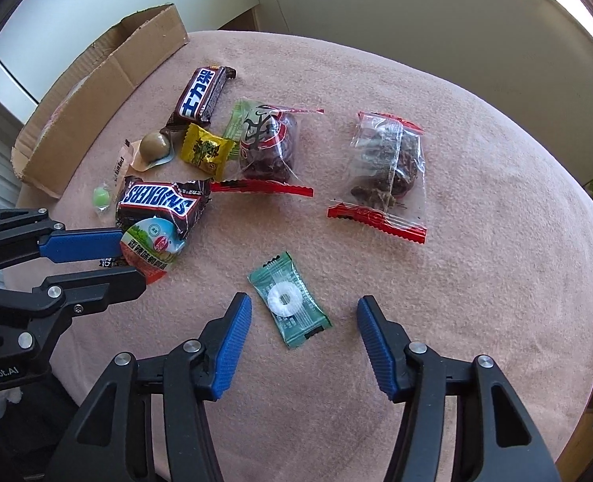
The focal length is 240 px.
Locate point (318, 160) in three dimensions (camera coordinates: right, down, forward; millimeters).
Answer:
(14, -50, 146)

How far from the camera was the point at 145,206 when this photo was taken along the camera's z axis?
128 mm

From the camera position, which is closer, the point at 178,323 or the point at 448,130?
the point at 178,323

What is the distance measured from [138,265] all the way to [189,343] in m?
0.074

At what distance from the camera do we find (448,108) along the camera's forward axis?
5.90 inches

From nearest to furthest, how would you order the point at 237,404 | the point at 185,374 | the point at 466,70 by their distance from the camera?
the point at 185,374
the point at 237,404
the point at 466,70

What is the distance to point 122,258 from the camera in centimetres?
13.2

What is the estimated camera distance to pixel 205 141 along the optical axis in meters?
0.142

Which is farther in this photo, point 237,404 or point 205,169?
point 205,169

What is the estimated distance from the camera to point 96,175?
0.163m

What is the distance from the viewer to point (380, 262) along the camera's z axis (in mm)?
126

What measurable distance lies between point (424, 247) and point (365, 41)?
619 millimetres

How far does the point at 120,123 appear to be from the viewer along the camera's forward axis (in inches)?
7.06

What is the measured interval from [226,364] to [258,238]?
7.4cm

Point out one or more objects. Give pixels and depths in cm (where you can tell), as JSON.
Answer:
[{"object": "green mint packet", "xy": [288, 301], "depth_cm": 12.1}, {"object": "cardboard box", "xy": [98, 90]}, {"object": "red-and-green packet", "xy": [154, 245], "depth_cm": 11.9}]

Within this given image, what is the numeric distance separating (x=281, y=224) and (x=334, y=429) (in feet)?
0.390

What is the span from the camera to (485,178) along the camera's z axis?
0.434 feet

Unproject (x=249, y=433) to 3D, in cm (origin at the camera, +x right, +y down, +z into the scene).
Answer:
(-2.7, 10.7, 10.4)
